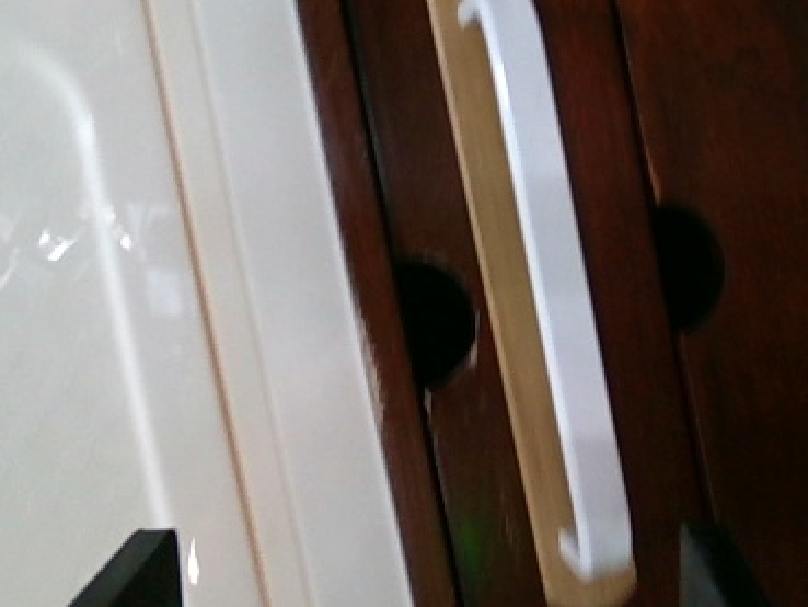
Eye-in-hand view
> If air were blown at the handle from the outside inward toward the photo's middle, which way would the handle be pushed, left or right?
left
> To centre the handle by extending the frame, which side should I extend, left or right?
right
